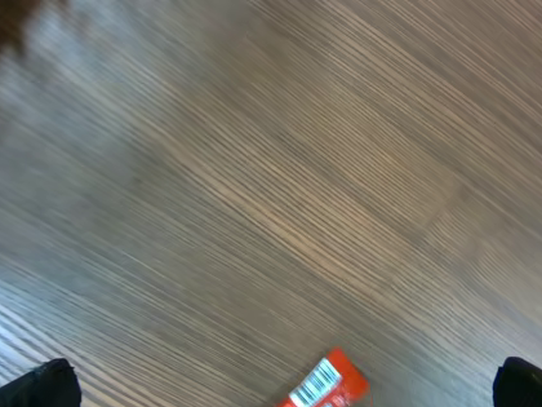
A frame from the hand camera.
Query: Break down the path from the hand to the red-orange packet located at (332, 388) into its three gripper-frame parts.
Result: 2.7 cm right, 13.0 cm down, 12.3 cm forward.
